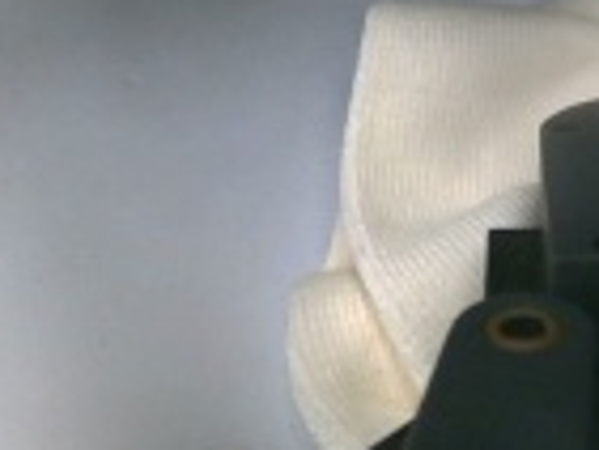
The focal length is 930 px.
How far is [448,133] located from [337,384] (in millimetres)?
29

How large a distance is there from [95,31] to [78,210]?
0.034 meters

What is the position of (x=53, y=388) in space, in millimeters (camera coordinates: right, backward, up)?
(-31, -135, -21)

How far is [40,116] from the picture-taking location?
0.158 meters

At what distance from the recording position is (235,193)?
0.140 meters

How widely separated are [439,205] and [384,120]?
0.038 ft

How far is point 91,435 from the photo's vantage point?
5.14 inches

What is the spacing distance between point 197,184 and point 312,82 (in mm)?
23

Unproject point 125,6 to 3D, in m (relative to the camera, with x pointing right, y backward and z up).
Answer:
(-0.028, -0.164, 0.037)

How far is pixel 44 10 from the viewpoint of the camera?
0.169 m

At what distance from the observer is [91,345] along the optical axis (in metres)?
0.136

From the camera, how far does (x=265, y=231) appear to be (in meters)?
0.135

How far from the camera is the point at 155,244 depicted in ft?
0.460

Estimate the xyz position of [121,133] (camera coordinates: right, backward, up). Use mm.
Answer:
(-26, -152, 14)

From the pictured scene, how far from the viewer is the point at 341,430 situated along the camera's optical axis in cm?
10.1

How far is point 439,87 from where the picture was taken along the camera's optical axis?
100 mm
